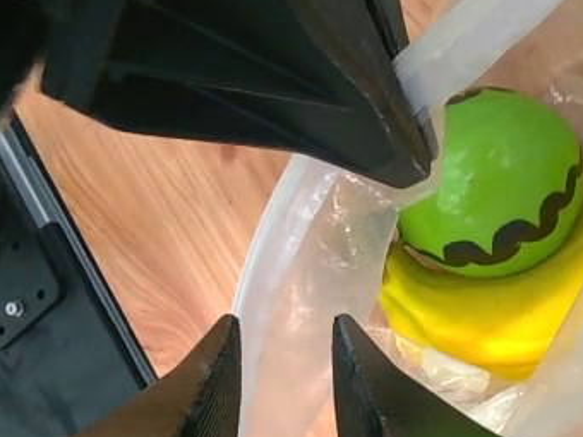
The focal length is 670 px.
How far is point (180,144) from where the picture was taken (centimetres)? A rough figure will do.
41cm

How far from the camera would you say point (201,407) is (centimetres)? A rough figure will do.
9cm

What distance is point (390,393) from the camera at (centimetres)? A rough figure will do.
10cm

point (516,215) vs point (280,311), which is further away
point (516,215)

